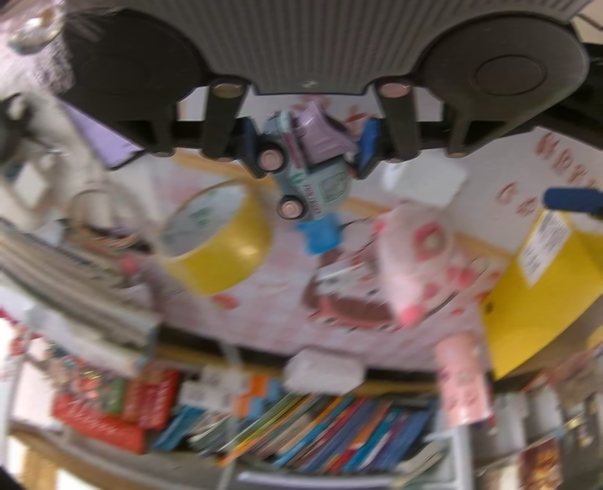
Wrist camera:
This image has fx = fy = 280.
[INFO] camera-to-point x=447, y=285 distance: 0.211 m
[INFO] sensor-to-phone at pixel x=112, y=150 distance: 0.184 m
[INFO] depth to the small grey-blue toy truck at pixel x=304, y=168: 0.120 m
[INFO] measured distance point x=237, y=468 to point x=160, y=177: 0.521 m
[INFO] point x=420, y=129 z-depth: 0.083 m
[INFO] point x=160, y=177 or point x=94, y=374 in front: point x=160, y=177
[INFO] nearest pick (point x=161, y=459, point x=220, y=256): point x=220, y=256
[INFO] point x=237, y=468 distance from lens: 0.405 m
